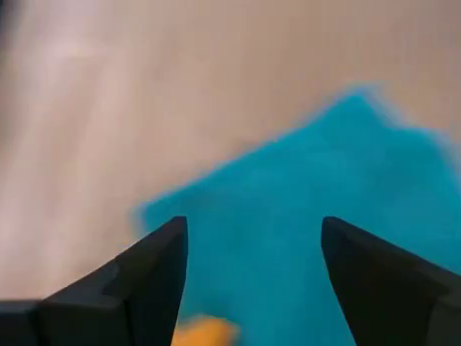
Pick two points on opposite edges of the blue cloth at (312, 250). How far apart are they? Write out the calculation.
True size ≈ 14.4 cm
Edge pixels: (182, 315), (459, 177)
Size in the image = √((459 − 182)² + (315 − 177)²) = 309 px
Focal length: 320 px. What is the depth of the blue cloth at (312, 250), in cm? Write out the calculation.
Distance = focal length × true size ÷ size in the image = 320 × 14.4 ÷ 309 = 14.9 cm
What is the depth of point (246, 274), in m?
0.16
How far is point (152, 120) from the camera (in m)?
0.19
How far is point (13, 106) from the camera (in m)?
0.22
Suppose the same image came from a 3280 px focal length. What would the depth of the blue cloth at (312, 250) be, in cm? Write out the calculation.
Distance = focal length × true size ÷ size in the image = 3280 × 14.4 ÷ 309 = 152.9 cm
